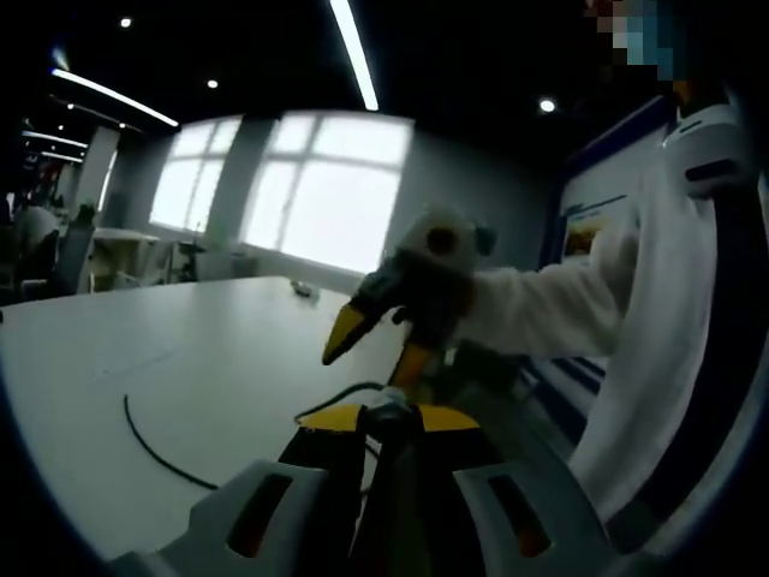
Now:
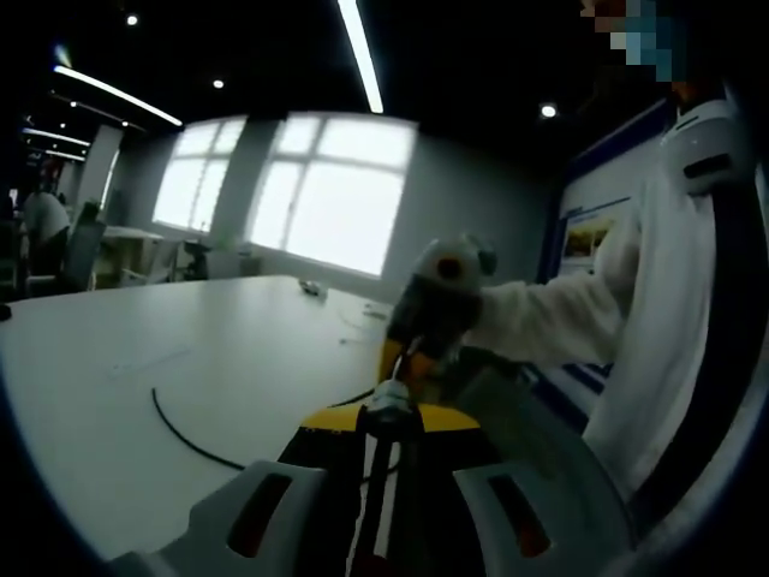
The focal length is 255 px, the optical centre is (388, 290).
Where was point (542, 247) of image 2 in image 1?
[542, 245]
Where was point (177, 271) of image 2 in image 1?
[172, 272]
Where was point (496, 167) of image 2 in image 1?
[494, 164]
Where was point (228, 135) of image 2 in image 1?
[224, 135]
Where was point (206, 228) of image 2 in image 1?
[201, 229]
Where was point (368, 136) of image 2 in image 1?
[363, 134]
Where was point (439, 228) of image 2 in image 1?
hidden
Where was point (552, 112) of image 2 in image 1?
[550, 106]
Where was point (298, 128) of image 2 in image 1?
[293, 127]
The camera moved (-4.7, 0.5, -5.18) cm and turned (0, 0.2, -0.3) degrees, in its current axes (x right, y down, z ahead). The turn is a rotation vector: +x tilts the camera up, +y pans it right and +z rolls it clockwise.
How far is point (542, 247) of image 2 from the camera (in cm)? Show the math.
Same point in image 1: (542, 245)
Lens distortion: too large to triangulate
Depth by eye ~ 230.3 cm
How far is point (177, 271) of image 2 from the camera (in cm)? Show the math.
Same point in image 1: (172, 272)
Lens distortion: too large to triangulate
Depth by eye ~ 239.6 cm
